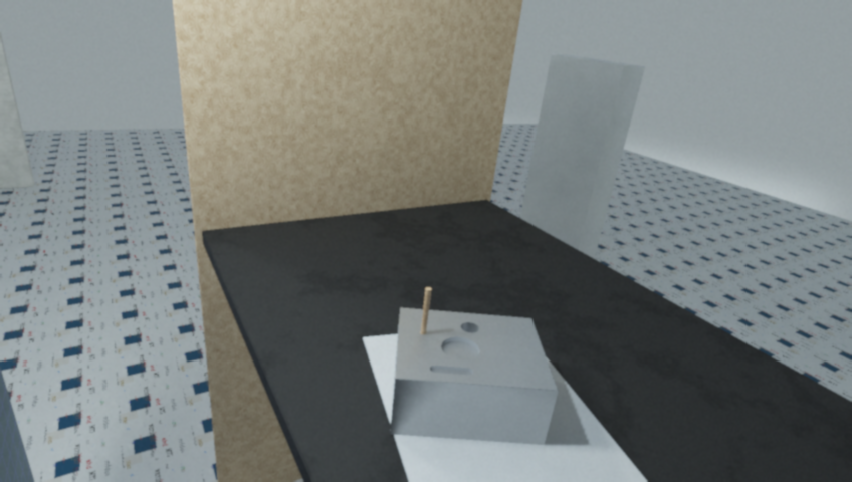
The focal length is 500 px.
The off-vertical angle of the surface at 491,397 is 0°.
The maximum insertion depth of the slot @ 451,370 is 3 mm.
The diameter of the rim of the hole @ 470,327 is 21 mm.
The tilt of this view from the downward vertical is 66°.
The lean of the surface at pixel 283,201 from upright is 0°.
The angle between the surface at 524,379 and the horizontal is 0°.
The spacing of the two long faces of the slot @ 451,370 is 11 mm.
